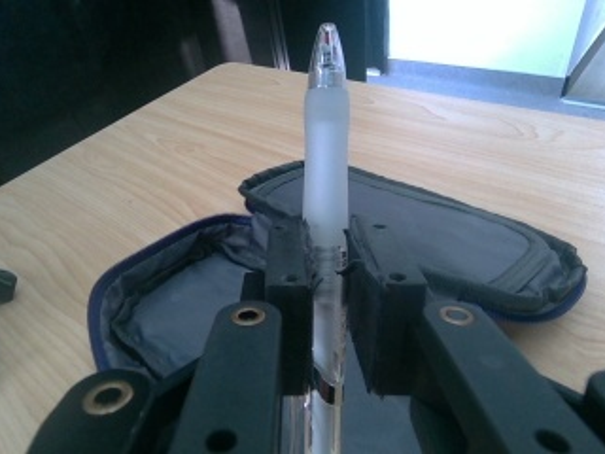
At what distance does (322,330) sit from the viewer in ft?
0.315

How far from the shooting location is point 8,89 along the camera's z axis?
3.299ft

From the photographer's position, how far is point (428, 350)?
6.8 centimetres

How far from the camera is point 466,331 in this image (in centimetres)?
6.7

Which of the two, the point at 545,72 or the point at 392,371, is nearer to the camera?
the point at 392,371

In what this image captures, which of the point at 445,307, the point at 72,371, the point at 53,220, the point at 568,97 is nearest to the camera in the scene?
the point at 445,307

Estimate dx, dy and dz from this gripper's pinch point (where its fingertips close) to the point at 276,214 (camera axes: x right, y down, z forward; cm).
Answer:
(-2.3, -1.5, 16.7)

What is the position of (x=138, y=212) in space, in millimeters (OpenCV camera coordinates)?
(-150, -13, 372)

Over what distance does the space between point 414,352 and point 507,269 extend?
0.163m

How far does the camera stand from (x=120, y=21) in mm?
1142

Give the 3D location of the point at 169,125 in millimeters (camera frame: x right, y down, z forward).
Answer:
(-163, -124, 497)

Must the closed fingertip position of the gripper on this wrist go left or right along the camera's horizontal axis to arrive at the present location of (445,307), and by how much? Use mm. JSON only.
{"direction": "right", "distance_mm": 20}

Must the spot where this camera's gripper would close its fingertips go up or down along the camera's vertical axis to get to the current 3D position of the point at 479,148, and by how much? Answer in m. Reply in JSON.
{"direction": "up", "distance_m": 0.075}

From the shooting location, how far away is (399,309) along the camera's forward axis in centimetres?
7.5

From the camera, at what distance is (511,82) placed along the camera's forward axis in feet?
5.338

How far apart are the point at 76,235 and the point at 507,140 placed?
39.0 centimetres

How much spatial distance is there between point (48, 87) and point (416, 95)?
3.406ft

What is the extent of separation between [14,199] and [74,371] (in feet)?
0.877

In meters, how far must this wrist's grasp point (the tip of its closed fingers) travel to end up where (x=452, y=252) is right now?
0.138

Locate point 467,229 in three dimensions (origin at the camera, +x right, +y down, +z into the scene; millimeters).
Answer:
(101, 2, 254)

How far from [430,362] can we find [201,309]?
0.216m

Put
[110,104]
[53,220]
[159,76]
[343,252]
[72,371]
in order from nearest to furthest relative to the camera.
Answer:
[343,252] < [72,371] < [53,220] < [110,104] < [159,76]

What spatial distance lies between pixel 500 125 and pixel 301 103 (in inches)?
8.50

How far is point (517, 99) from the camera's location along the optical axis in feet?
5.216

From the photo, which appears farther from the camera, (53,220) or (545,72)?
(545,72)

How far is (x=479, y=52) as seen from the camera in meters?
1.652

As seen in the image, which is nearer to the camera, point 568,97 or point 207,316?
point 207,316
